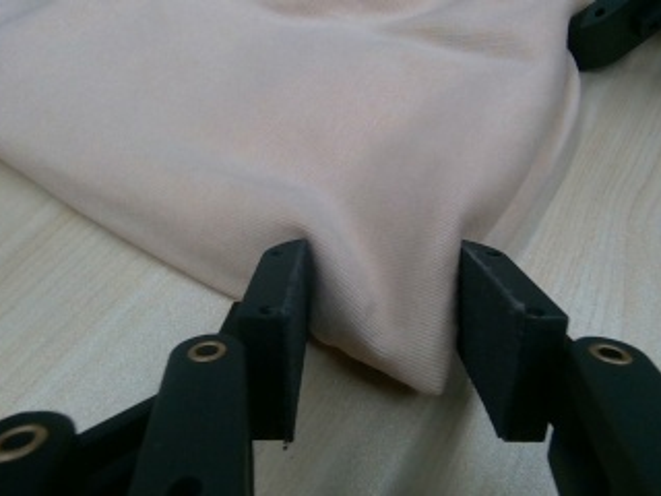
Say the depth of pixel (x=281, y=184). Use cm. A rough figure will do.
Roughly 11 centimetres from the viewpoint.
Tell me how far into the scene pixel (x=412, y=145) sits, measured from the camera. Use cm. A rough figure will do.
That's 11 centimetres.
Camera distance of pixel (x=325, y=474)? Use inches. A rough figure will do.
4 inches from the camera.
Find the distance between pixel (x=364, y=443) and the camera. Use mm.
Looks like 97 millimetres.
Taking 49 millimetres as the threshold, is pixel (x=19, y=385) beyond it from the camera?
yes
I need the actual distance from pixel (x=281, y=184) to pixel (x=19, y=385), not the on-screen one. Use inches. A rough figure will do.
I'd say 3 inches.
